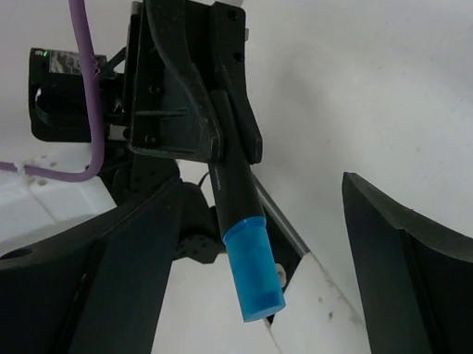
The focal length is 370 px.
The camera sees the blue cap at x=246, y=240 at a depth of 144mm.
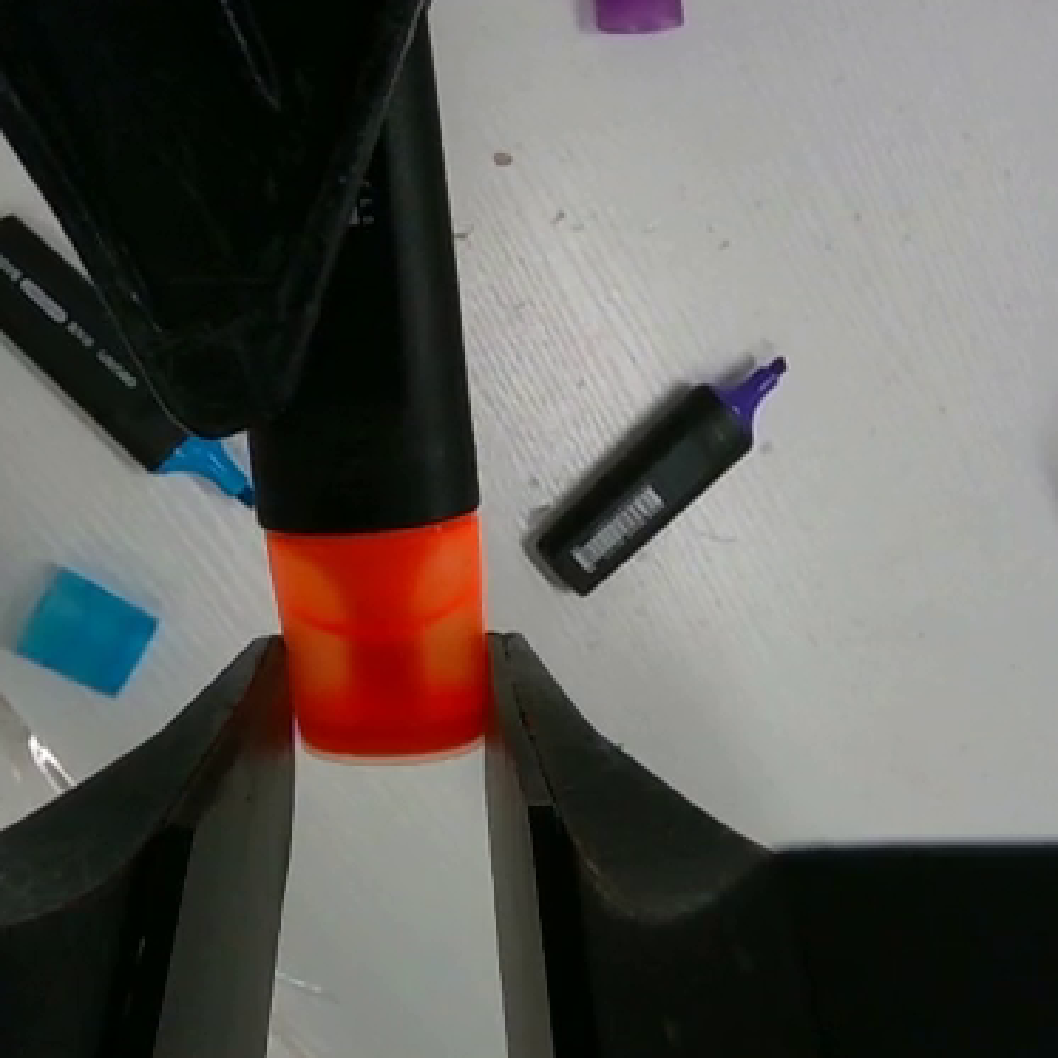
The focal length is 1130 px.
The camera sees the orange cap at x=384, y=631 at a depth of 137mm.
